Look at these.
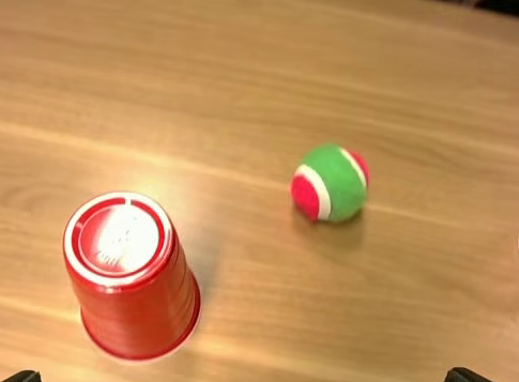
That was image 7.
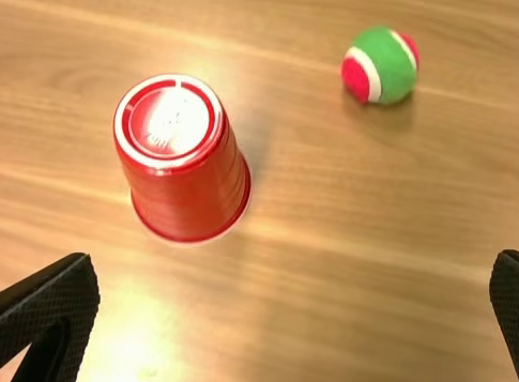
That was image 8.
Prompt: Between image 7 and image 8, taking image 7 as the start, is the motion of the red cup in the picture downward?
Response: No.

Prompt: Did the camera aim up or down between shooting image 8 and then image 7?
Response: Up.

